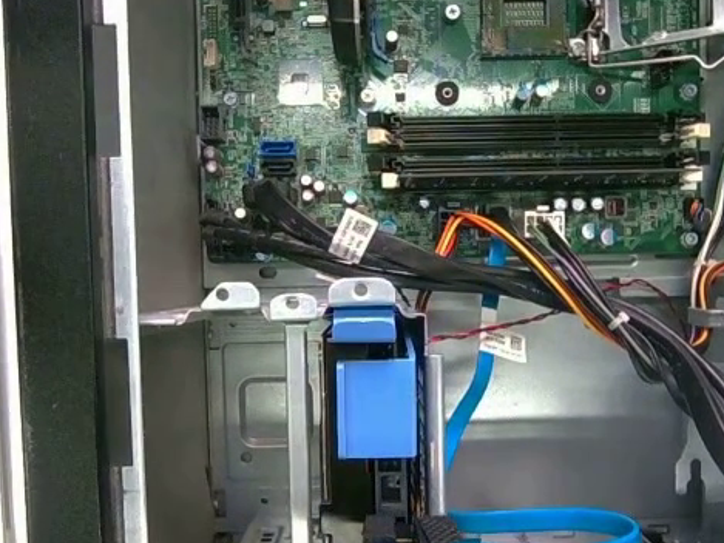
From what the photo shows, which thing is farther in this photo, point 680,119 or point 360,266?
point 680,119

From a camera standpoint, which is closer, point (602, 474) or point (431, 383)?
point (431, 383)

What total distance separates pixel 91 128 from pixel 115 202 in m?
0.018

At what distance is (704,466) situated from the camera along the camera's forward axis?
25.8 centimetres

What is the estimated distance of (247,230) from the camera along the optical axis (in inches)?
10.23

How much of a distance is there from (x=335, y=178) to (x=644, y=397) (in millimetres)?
198

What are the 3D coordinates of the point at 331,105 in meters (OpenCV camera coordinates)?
(-0.015, -0.081, 0.304)

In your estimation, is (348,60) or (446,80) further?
(446,80)

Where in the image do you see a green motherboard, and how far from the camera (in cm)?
(494,84), 30.4 cm

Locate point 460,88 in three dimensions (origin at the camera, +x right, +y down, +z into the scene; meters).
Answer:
(0.048, -0.089, 0.304)

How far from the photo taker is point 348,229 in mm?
231

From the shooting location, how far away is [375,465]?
164 mm

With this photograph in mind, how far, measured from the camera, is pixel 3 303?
1.058ft

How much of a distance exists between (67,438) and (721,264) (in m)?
0.277

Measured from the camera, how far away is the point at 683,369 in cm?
23.2

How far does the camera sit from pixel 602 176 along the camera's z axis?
0.923 ft

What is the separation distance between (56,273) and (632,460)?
293mm

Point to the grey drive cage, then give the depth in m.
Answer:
[247, 440], 0.311 m

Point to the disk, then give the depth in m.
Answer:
(377, 401), 0.160 m

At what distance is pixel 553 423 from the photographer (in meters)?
0.318
